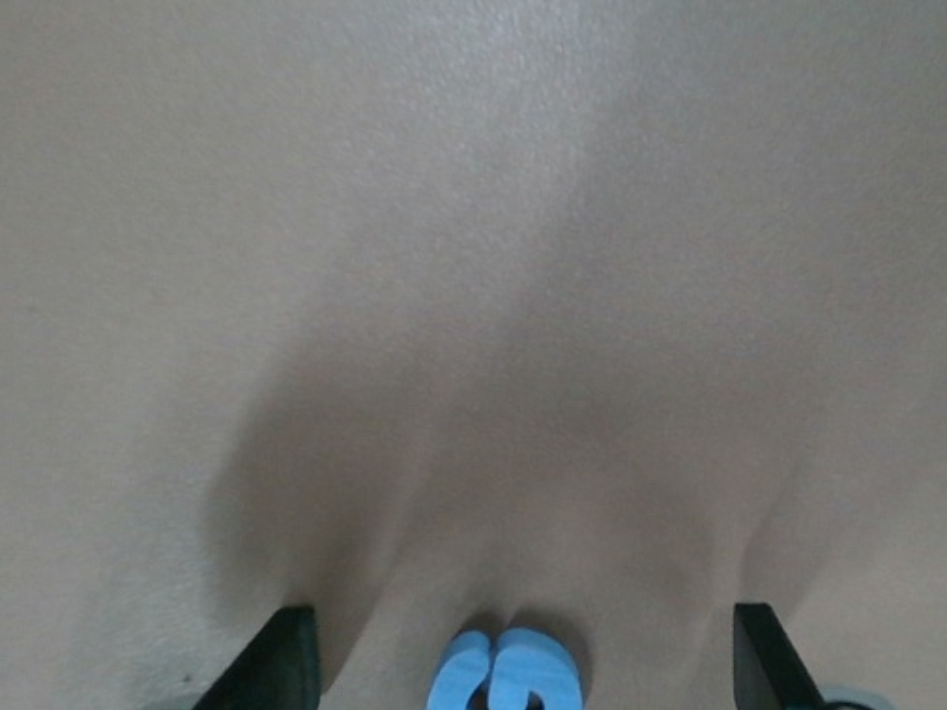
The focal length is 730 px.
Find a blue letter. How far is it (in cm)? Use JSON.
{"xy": [504, 709], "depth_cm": 14.4}
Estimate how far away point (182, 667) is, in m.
0.145
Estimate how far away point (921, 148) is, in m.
0.145
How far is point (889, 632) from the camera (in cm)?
15.7
